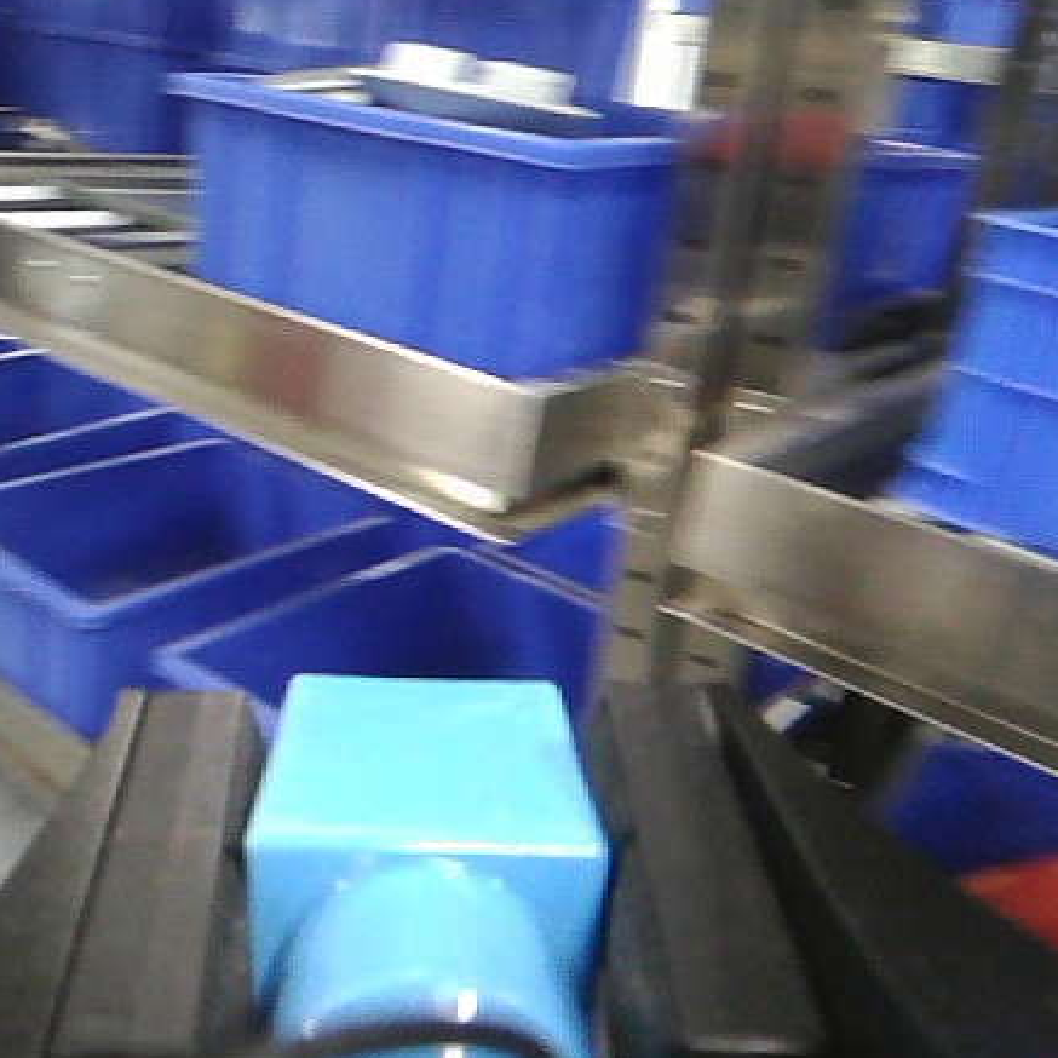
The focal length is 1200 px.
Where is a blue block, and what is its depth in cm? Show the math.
Pixel: (427, 848)
Endpoints: (247, 852), (606, 880)
Span in pixels = √((606 - 247)² + (880 - 852)²) = 360 px
Physical span ≈ 2.9 cm
Depth = focal length × physical span / span in pixels = 1200 × 2.9 / 360 = 9.7 cm
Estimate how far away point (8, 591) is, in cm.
133.3
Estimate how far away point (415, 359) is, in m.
0.795
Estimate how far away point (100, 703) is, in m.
1.283
